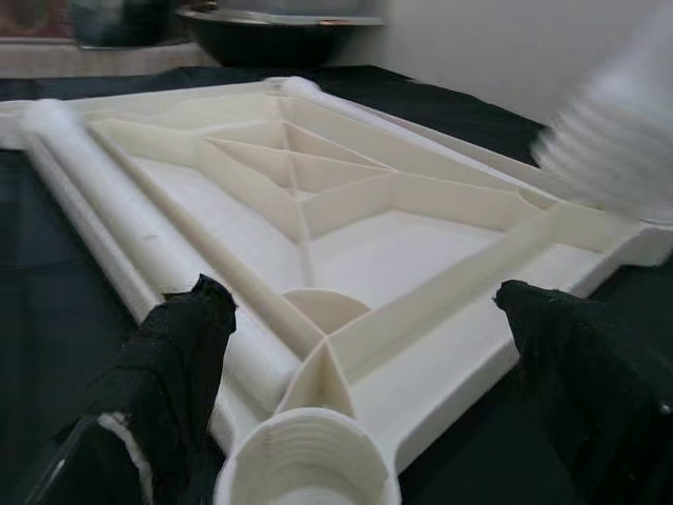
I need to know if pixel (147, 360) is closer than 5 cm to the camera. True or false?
False
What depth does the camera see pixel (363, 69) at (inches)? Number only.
33.4
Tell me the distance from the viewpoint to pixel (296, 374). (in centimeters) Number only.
15.2
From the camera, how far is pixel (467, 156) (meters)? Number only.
0.376
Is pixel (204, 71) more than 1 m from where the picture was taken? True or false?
False
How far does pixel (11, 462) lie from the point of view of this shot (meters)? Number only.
0.152
